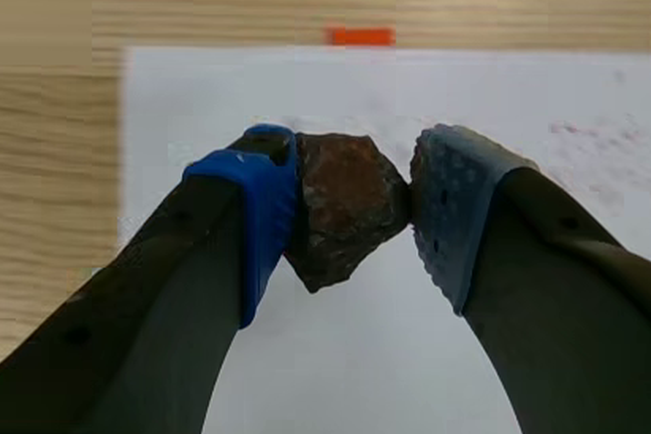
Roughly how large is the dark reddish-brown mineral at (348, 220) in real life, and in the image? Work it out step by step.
Physical span ≈ 3.1 cm
Endpoints: (343, 280), (356, 137)
Apparent span = √((356 - 343)² + (280 - 137)²) = 144 px
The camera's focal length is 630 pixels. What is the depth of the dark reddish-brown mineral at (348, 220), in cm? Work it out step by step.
Depth = focal length × physical span / apparent span = 630 × 3.1 / 144 = 13.6 cm
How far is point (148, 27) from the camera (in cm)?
18.7
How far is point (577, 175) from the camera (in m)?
0.181
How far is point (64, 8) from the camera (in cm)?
18.9
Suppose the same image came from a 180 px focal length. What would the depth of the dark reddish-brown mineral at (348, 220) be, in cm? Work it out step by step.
Depth = focal length × physical span / apparent span = 180 × 3.1 / 144 = 3.9 cm
